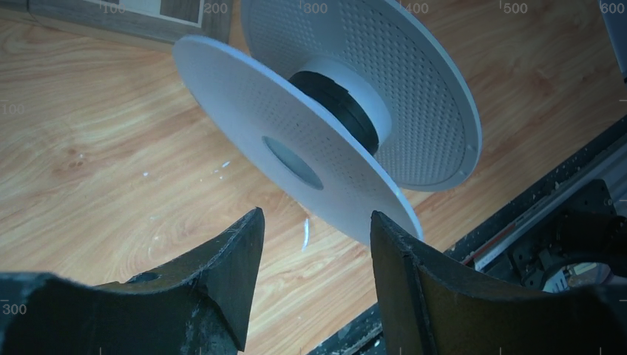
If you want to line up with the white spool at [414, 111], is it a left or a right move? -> right
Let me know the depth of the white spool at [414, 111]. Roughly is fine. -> roughly 17 cm
